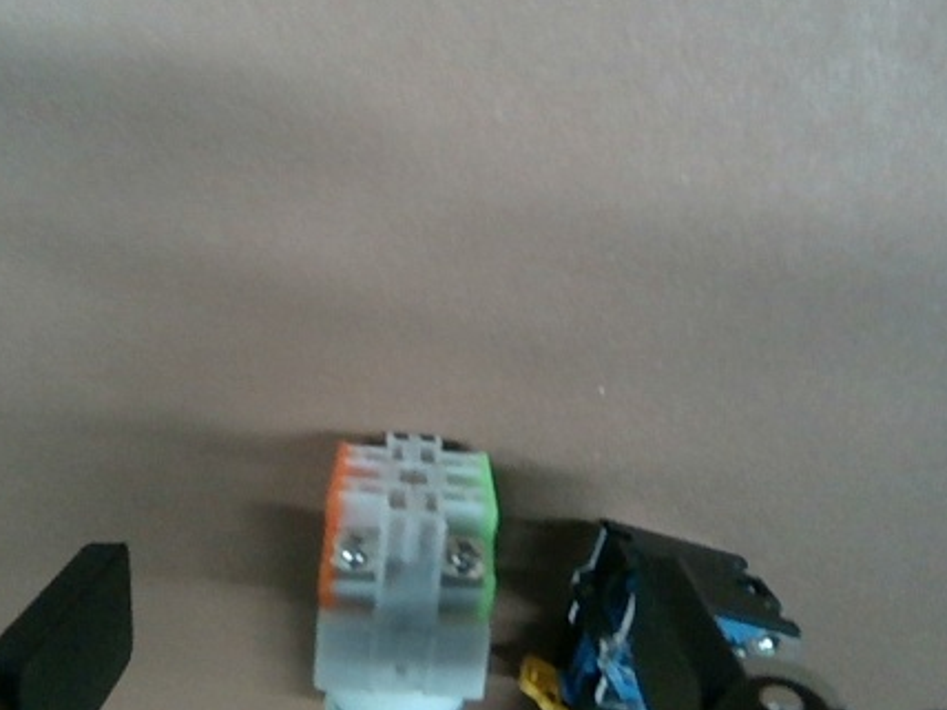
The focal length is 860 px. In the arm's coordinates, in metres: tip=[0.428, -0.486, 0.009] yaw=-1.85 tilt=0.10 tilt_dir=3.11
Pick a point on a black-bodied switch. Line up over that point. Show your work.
Black-bodied switch: pixel (611, 593)
Where the gripper would land: (384, 603)
Offset right in the image: about 0.043 m
Offset up in the image: about 0.002 m
Image right, in the arm's axes = (cos(yaw), sin(yaw)) = (cos(-1.85), sin(-1.85)) = (-0.276, -0.961)
Image up, in the arm's axes = (-sin(yaw), cos(yaw)) = (0.961, -0.276)
Move = offset right * image right + offset up * image up = 0.043 * (-0.276, -0.961) + 0.002 * (0.961, -0.276) = (-0.010, -0.042) m
Goal = tip + move = (0.428, -0.486) + (-0.010, -0.042) = (0.418, -0.528) m
Length of the move = sqrt((-0.010)^2 + (-0.042)^2) = 0.043 m
Lined up already (within 0.02 m)? 0.043 >= 0.02, so no
